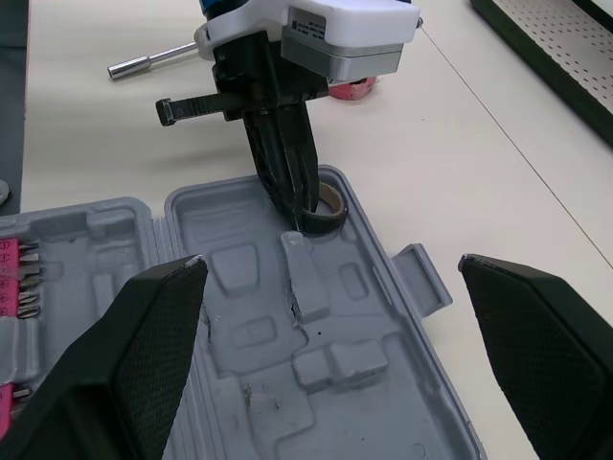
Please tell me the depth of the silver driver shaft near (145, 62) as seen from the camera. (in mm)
Around 306 mm
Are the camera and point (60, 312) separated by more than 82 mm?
Yes
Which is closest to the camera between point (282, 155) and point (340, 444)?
Point (340, 444)
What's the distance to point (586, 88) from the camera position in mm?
Around 397 mm
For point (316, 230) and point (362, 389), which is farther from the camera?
Point (316, 230)
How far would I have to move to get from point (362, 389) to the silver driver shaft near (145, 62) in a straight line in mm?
Around 296 mm
